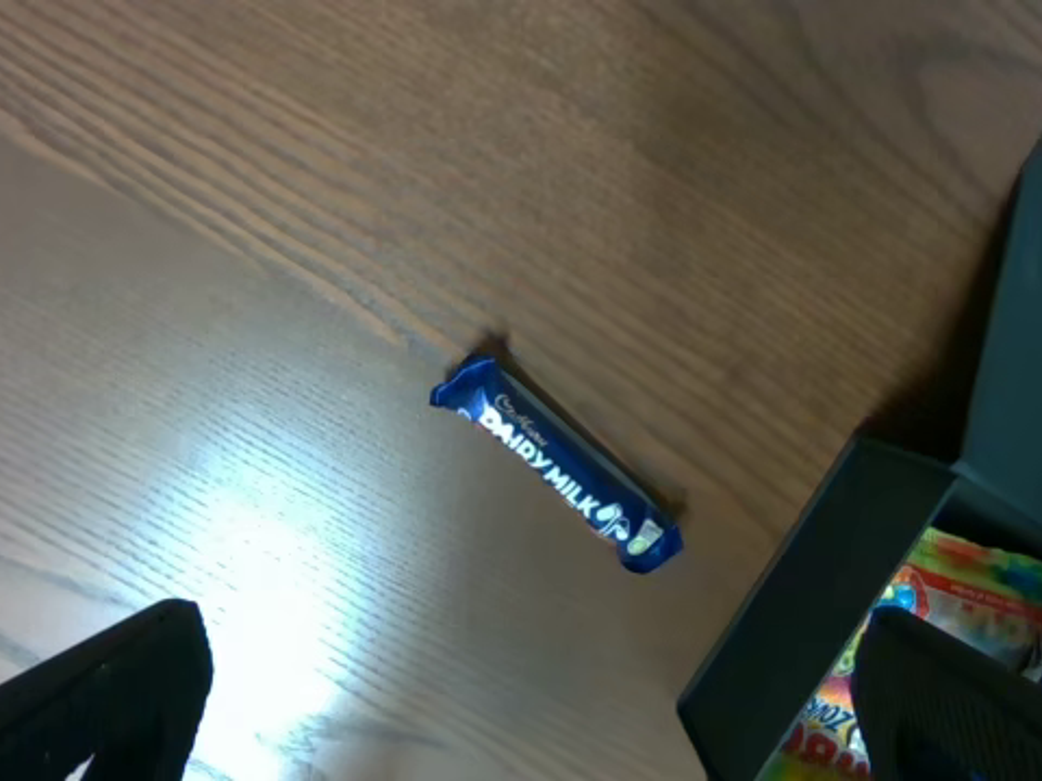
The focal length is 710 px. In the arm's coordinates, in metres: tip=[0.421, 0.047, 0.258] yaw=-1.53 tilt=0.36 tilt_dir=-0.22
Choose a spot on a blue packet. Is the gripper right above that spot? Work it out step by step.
Blue packet: at (485, 393)
Spot straight below the gripper: (474, 408)
Gap right in the image ≈ 0.004 m
Gap up in the image ≈ 0.007 m
Image right, in the arm's axes = (cos(yaw), sin(yaw)) = (cos(-1.53), sin(-1.53)) = (0.041, -0.999)
Image up, in the arm's axes = (-sin(yaw), cos(yaw)) = (0.999, 0.041)
Move = gap right × image right + gap up × image up = 0.004 × (0.041, -0.999) + 0.007 × (0.999, 0.041) = (0.007, -0.004) m
Goal = tip + move = (0.421, 0.047) + (0.007, -0.004) = (0.428, 0.043) m
Distance to move = √(0.007² + (-0.004)²) = 0.008 m
Lined up (within 0.02 m)? 0.008 < 0.02, so yes
